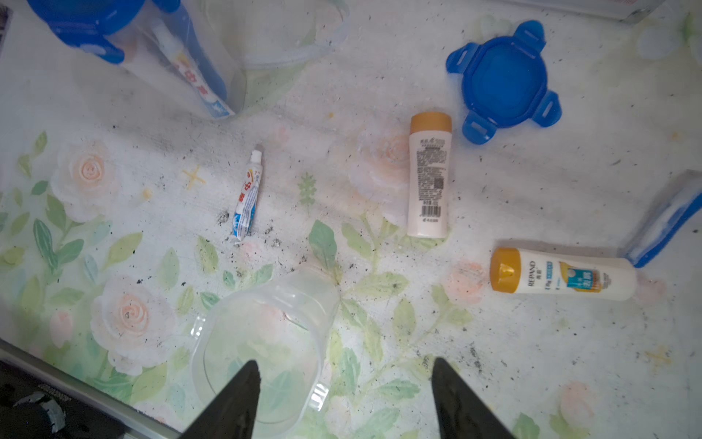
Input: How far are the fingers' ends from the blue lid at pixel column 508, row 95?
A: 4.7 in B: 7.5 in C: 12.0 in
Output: C
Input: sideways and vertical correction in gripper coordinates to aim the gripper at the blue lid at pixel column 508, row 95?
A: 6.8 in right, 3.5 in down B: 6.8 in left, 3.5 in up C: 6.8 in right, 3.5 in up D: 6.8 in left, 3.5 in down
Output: C
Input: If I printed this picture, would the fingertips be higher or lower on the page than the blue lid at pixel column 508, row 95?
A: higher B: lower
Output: B
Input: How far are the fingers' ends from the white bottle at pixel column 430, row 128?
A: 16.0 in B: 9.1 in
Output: B
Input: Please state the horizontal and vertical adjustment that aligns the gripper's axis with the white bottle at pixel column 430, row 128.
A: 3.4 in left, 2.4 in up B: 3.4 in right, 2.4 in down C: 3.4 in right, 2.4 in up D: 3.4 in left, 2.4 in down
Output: C
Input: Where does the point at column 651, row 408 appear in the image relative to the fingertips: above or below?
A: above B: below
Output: B
